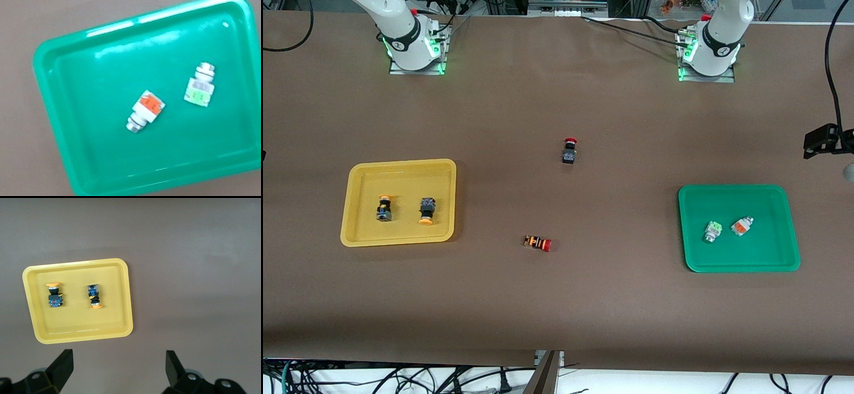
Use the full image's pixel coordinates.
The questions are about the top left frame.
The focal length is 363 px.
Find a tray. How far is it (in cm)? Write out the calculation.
Pixel: (98, 89)
Endpoints: (137, 16), (176, 187)
Span in the image = sqrt((176 - 137)^2 + (187 - 16)^2) = 175 px
Physical span ≈ 26.6 cm
Depth = focal length * physical span / span in the image = 363 * 26.6 / 175 = 55.2 cm
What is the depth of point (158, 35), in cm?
54.7
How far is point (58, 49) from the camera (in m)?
0.544
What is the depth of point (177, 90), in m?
0.566
